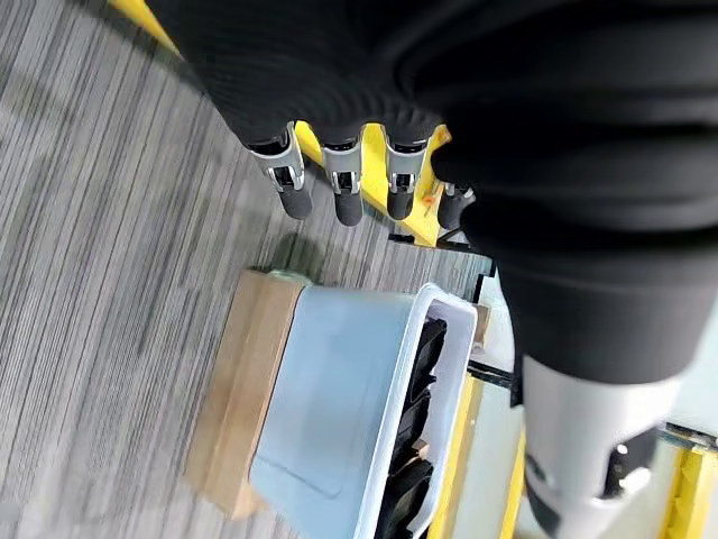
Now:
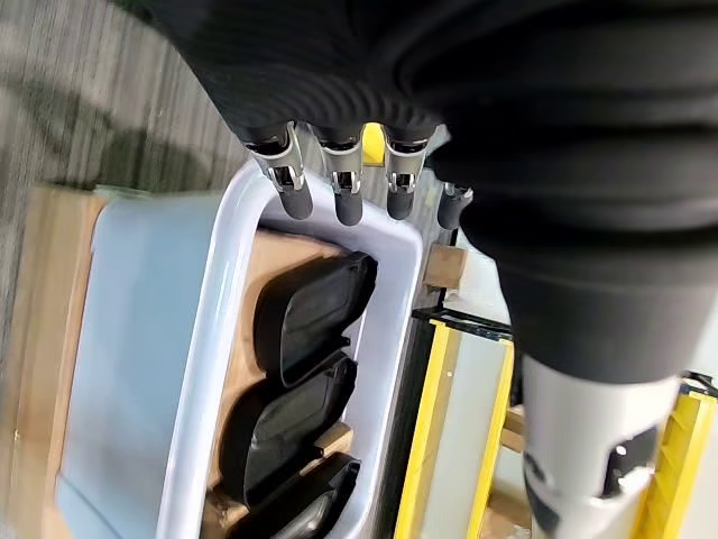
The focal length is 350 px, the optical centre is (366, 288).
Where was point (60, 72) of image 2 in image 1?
[266, 204]
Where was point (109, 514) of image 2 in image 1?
[306, 474]
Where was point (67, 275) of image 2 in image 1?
[274, 329]
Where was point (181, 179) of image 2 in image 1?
[309, 261]
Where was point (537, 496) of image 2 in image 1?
on the gripper
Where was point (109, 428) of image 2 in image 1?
[308, 421]
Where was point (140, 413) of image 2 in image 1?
[336, 412]
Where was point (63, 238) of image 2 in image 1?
[272, 306]
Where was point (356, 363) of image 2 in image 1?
[431, 395]
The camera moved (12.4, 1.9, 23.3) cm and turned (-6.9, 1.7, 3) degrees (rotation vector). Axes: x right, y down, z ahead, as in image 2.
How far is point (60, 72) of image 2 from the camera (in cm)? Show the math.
Match in image 1: (266, 204)
Lens distortion: small
Without the rotation = (266, 204) rotated by (6.9, -1.7, -3) degrees = (245, 163)
Disparity in x = 245 - 60 = 185 px
Pixels from centre = 245 - 366 = -121 px
Depth = (focal length * move right - pixels from centre * move ahead) / disparity = (350 * 12.4 - (-121) * 23.3) / 185 = (4340 - (-2819.3)) / 185 = 7159.3 / 185 = 38.7 cm
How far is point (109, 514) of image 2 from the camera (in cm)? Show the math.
Match in image 1: (306, 474)
Lens distortion: small
Without the rotation = (306, 474) rotated by (6.9, -1.7, -3) degrees = (307, 427)
Disparity in x = 307 - 109 = 198 px
Pixels from centre = 307 - 366 = -59 px
Depth = (focal length * move right - pixels from centre * move ahead) / disparity = (350 * 12.4 - (-59) * 23.3) / 198 = (4340 - (-1374.7)) / 198 = 5714.7 / 198 = 28.9 cm
